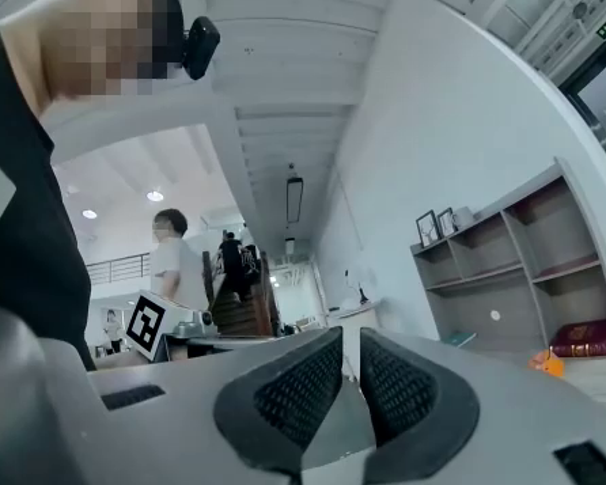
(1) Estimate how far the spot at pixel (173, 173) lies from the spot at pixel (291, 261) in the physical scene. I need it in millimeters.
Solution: around 3053 millimeters
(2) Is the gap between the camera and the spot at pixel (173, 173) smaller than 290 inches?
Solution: yep
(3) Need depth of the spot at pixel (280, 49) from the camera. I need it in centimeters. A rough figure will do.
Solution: around 122 centimeters
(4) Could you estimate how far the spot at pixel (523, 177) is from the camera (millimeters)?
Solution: around 458 millimeters
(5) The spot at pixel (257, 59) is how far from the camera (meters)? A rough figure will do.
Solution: around 1.27 meters
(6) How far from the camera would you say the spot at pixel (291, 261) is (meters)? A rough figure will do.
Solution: around 4.99 meters
